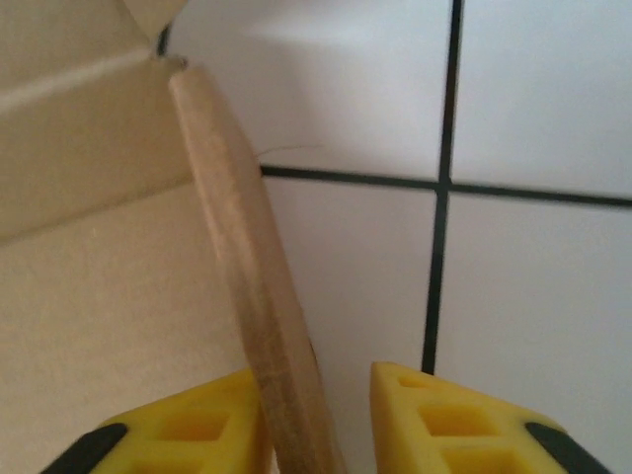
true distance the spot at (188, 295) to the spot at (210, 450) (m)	0.07
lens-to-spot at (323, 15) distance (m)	0.13
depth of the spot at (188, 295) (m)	0.12
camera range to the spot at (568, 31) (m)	0.12
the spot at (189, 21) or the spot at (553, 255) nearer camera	spot at (553, 255)
